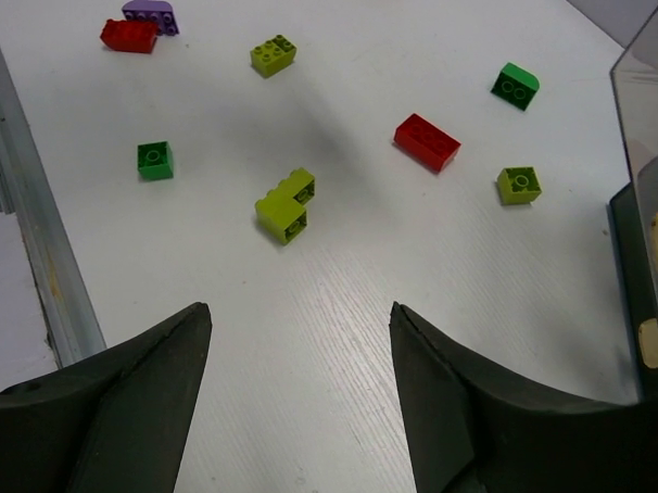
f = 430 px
A curtain drawn sideways across the camera's view hides the red lego seen at 417,136 sooner than the small dark green cube seen at 154,154. Was it drawn from the right or left?
right
Knock the small dark green cube seen at 154,154 into the red lego seen at 417,136: which way does the red lego seen at 417,136 go on camera, left or right?
right
